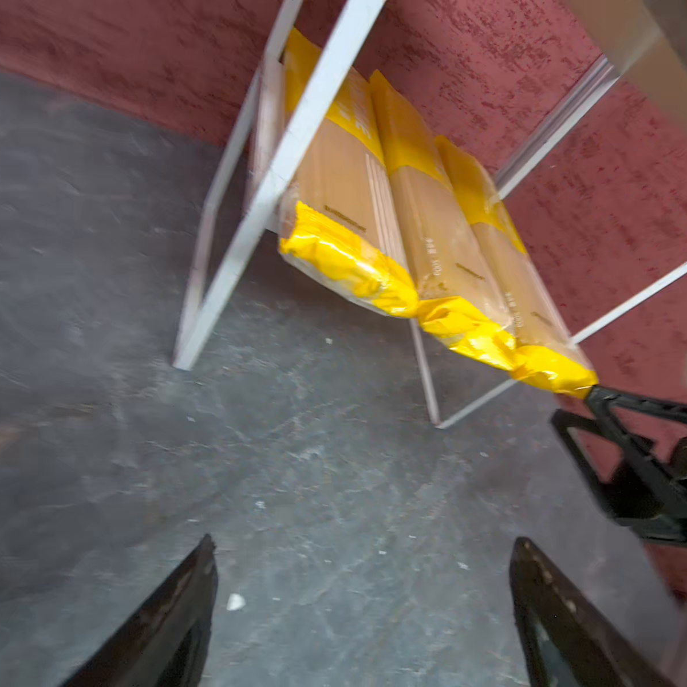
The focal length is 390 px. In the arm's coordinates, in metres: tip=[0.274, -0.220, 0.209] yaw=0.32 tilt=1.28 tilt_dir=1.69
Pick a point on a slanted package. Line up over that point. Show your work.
Slanted package: pixel (552, 363)
Where the gripper would land: (166, 652)
Gap right in the picture ≈ 0.159 m
Gap up in the picture ≈ 0.138 m
Picture right, in the arm's axes = (cos(yaw), sin(yaw)) = (cos(0.32), sin(0.32)) = (0.949, 0.315)
Picture up, in the arm's axes = (-sin(yaw), cos(yaw)) = (-0.315, 0.949)
Move = gap right × picture right + gap up × picture up = 0.159 × (0.949, 0.315) + 0.138 × (-0.315, 0.949) = (0.107, 0.181) m
New position = tip + move = (0.274, -0.220) + (0.107, 0.181) = (0.381, -0.039) m
Distance to move = √(0.107² + 0.181²) = 0.210 m
Lined up before the move (within 0.02 m)? 0.210 ≥ 0.02, so no
